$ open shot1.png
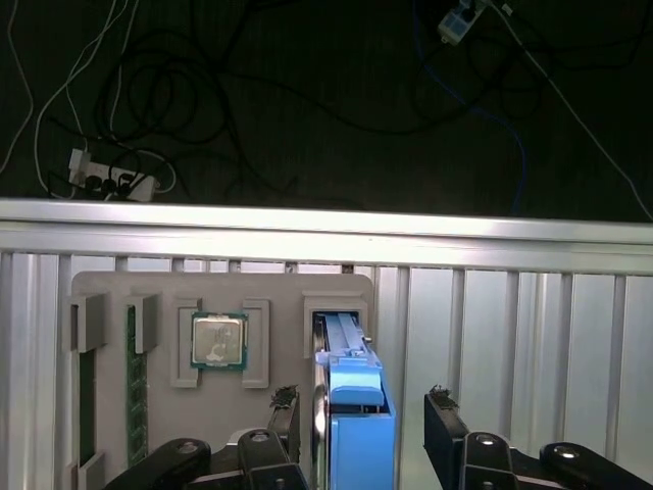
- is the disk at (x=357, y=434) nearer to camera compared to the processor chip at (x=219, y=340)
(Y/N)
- Y.
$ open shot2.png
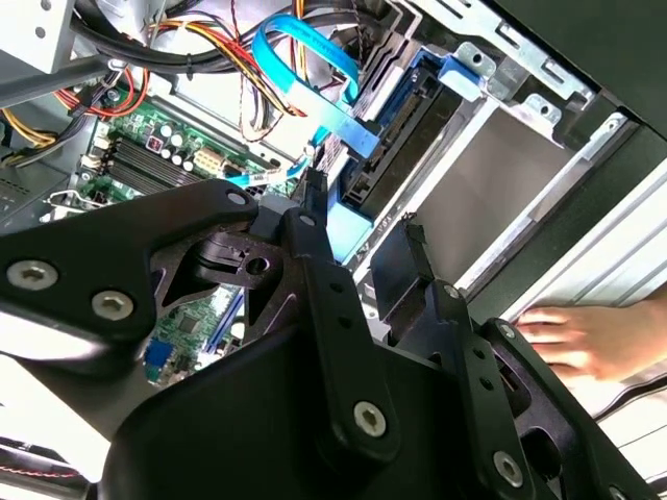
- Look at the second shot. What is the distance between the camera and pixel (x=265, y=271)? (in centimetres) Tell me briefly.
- Approximately 11.1 centimetres.
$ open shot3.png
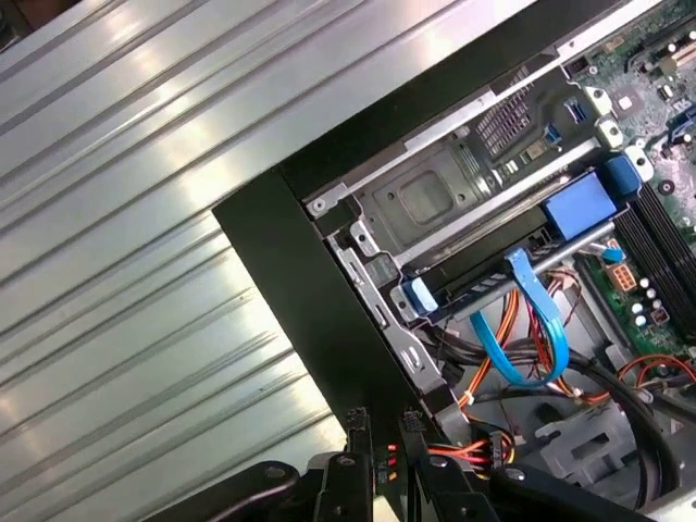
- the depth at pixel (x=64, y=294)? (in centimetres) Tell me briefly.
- 37.9 centimetres, roughly.
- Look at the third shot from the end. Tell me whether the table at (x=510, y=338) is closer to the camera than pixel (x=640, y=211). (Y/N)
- Y.
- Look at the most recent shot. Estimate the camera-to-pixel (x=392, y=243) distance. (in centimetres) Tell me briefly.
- It's about 35.6 centimetres away.
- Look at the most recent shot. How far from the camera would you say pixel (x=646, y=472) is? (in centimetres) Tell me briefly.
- That's 23.3 centimetres.
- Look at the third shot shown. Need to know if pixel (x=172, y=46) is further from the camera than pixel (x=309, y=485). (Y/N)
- Y.
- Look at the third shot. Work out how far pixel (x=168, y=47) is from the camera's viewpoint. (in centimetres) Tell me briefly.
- Maybe 36.9 centimetres.
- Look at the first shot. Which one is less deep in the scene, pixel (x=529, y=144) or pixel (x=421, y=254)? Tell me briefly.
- The closer one is pixel (x=421, y=254).
